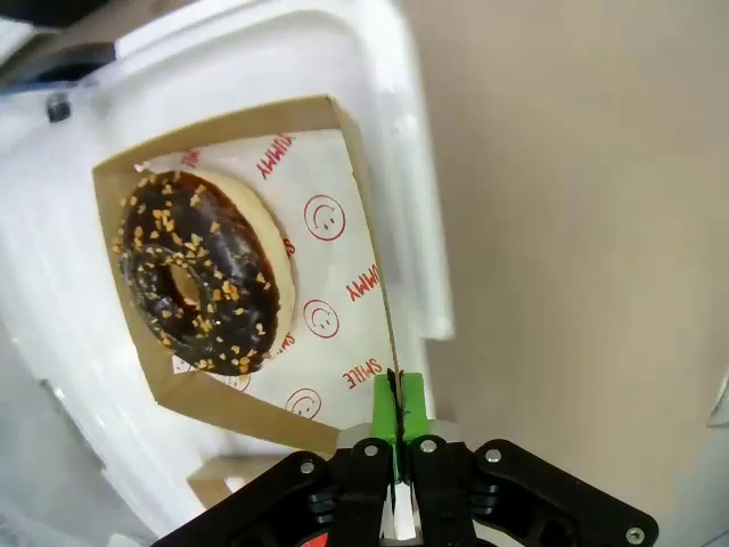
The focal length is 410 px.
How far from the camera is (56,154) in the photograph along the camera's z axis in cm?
18.9

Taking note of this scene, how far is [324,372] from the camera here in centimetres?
17.3

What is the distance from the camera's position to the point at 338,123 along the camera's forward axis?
130 millimetres

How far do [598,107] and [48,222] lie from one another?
0.325m

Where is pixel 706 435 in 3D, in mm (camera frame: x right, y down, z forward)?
(322, 147, 271)

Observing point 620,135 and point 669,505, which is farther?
point 669,505

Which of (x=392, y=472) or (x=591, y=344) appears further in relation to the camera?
(x=591, y=344)

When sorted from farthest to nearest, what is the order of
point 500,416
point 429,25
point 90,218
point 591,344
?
point 500,416 > point 591,344 > point 90,218 > point 429,25

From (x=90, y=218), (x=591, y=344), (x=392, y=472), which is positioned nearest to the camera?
(x=392, y=472)

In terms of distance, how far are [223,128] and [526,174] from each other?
0.142m

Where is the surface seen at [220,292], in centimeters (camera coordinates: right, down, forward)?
(-5.1, 0.5, 14.1)

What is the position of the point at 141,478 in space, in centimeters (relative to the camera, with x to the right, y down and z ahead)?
(-19.8, 17.8, 30.4)

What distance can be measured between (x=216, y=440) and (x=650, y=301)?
12.25 inches

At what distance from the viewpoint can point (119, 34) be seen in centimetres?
16.5

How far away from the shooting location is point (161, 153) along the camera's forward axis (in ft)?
0.499

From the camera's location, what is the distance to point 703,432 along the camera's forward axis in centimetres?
26.8

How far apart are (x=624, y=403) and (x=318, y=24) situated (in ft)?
1.009

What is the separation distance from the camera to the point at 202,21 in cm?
14.3

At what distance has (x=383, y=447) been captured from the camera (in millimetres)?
106

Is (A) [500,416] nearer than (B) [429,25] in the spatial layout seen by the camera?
No

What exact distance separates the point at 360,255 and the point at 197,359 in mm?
81

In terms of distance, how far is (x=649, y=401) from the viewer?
0.252 m

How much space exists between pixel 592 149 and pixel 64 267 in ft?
1.051
